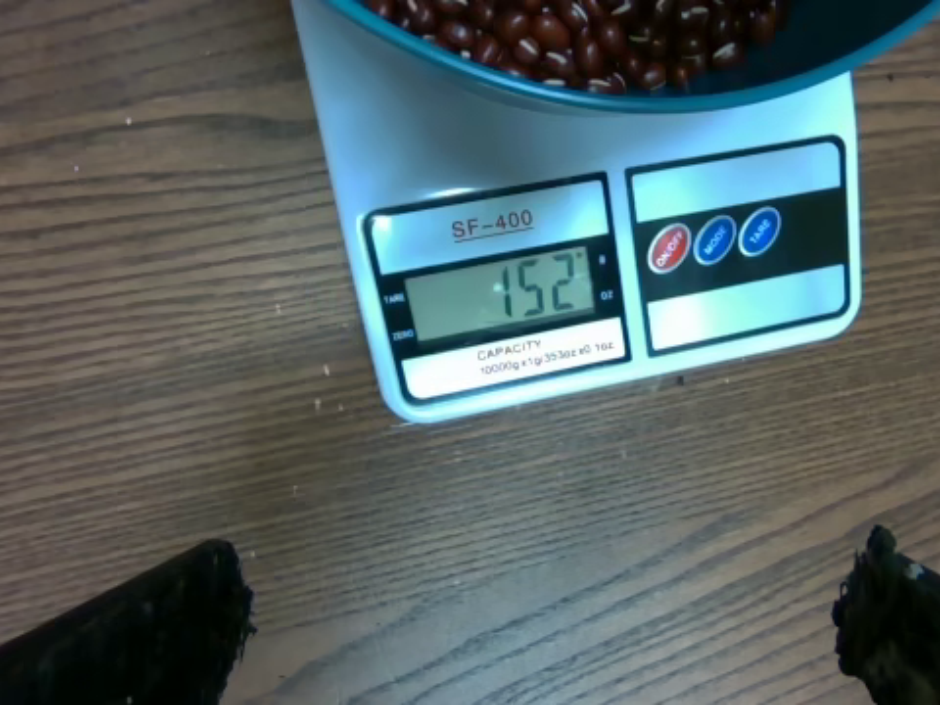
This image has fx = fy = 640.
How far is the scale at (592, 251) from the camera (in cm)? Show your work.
Physical span: about 15.2 cm
Edge pixels: (341, 215), (852, 113)
Span in pixels = sqrt((852 - 341)^2 + (215 - 113)^2) = 521 px
Depth = focal length * physical span / span in pixels = 640 * 15.2 / 521 = 18.7 cm
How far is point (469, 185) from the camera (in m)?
0.17
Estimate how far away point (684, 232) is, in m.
0.19
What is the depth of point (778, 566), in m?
0.23
